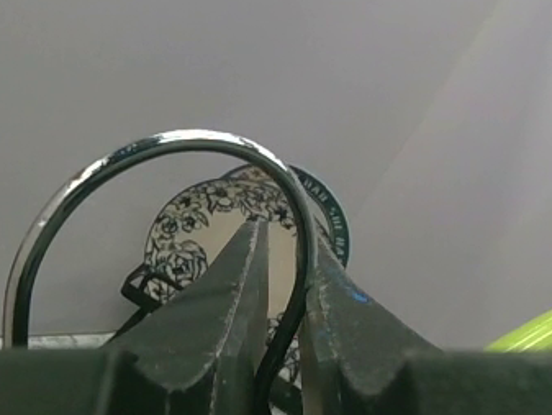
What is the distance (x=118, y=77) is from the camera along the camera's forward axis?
731 millimetres

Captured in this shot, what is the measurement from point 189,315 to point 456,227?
0.871 m

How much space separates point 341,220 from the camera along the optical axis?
78.9cm

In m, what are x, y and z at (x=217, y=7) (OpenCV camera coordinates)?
(-0.068, -0.231, 0.729)

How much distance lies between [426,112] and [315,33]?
0.871 feet

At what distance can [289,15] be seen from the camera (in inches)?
30.70

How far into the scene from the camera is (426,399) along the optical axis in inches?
1.39

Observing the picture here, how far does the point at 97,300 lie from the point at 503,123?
2.032 ft

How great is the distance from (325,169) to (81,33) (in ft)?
1.419

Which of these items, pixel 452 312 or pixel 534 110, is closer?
pixel 534 110

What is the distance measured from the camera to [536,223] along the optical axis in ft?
2.684

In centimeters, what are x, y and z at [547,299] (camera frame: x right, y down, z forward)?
(33.8, 11.3, 79.8)

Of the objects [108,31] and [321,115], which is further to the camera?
[321,115]

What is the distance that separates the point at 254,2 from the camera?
0.747 metres

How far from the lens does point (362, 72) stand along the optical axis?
0.890 metres

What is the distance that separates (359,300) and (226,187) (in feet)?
1.861

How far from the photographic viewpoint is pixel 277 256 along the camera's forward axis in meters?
0.678

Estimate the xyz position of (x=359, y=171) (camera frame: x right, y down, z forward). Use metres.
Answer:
(0.133, -0.058, 1.017)

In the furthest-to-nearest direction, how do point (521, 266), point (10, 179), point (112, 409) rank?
point (521, 266), point (10, 179), point (112, 409)

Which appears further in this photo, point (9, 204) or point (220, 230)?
point (9, 204)

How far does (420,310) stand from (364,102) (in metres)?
0.318

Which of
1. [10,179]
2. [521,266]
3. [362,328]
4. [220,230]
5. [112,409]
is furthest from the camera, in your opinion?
[521,266]

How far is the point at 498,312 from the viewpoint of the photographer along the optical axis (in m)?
0.854
